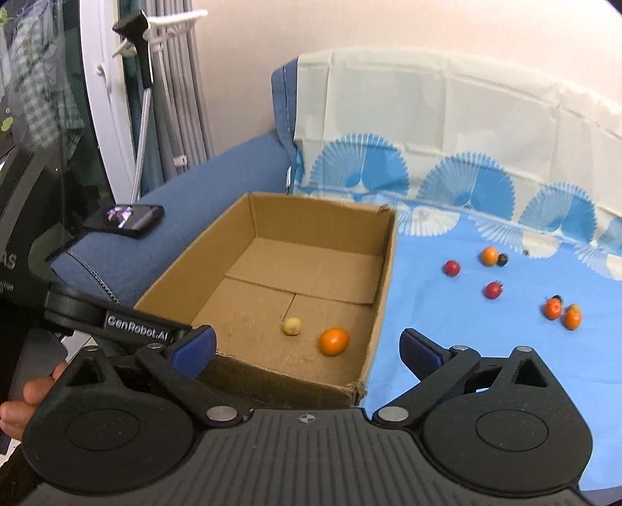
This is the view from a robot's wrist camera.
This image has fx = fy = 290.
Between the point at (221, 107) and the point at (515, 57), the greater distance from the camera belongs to the point at (221, 107).
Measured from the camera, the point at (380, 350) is forty-one centimetres away.
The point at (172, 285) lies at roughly thirty-eight centimetres from the camera.
